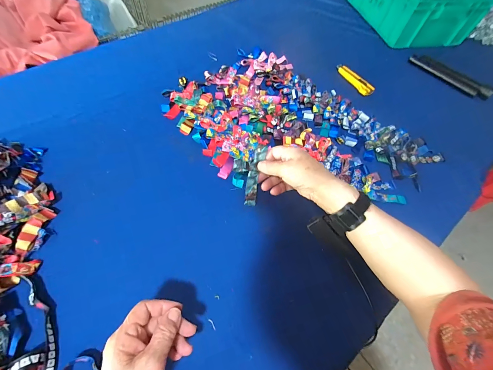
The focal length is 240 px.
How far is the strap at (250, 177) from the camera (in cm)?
44.0
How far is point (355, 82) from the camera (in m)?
0.70
